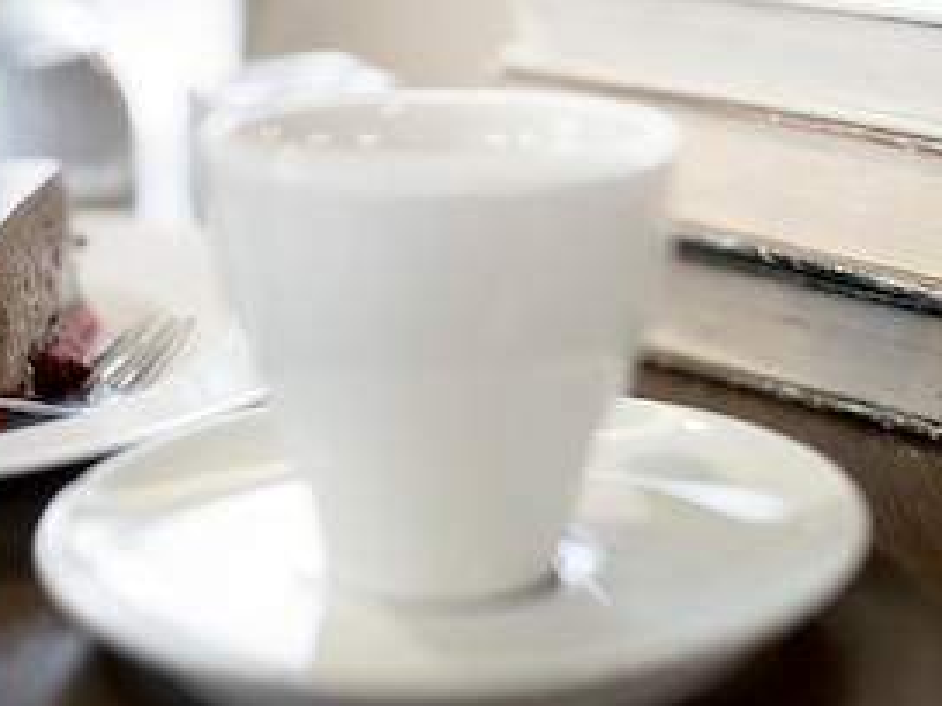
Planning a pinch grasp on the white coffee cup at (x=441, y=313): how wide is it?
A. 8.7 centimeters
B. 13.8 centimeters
A. 8.7 centimeters
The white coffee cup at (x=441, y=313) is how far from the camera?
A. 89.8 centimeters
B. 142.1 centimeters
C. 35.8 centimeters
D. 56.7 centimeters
D. 56.7 centimeters
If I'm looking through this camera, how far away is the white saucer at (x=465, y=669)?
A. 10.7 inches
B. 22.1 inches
B. 22.1 inches
